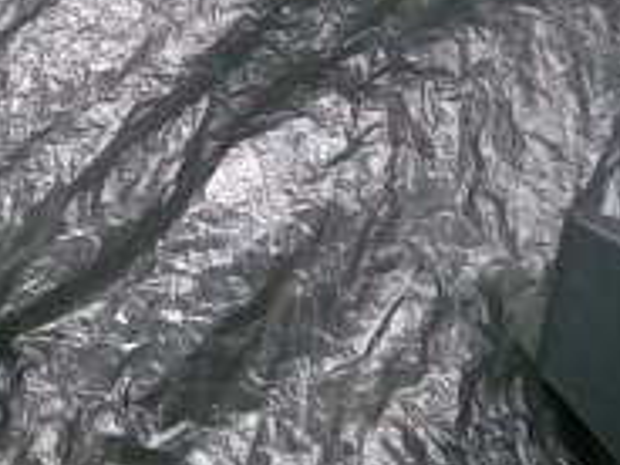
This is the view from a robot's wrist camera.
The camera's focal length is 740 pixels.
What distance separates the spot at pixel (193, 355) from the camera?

approx. 10.2 centimeters

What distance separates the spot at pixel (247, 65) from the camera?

approx. 12.3 centimeters

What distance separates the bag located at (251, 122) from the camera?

approx. 11.8 centimeters

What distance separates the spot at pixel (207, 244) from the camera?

approx. 10.8 centimeters

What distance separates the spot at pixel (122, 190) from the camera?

approx. 10.9 centimeters

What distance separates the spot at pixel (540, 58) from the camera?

approx. 13.2 centimeters

